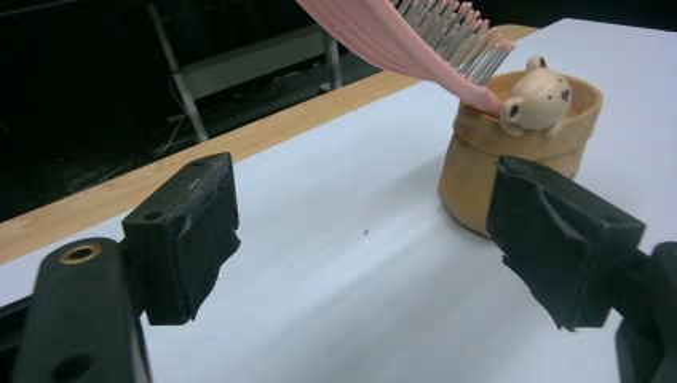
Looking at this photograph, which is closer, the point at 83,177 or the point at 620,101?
the point at 620,101

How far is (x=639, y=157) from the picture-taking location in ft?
0.857

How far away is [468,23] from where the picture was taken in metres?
0.133

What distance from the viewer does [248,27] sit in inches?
61.22

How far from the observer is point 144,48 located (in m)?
1.350

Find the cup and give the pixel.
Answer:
(513, 152)

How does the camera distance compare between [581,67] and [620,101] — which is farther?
[581,67]

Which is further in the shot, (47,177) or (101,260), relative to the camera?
(47,177)

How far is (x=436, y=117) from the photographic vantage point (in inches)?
13.50

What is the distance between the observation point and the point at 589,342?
0.534ft

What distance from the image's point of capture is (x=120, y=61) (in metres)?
1.348

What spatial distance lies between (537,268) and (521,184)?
21mm

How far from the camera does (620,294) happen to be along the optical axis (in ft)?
0.225

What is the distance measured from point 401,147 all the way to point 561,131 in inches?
5.89

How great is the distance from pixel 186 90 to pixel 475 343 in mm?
1546

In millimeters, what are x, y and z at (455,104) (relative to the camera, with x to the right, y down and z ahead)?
(122, -91, 360)

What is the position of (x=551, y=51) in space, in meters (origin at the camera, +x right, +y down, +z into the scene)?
(0.270, -0.178, 0.436)

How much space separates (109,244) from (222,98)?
2.081m
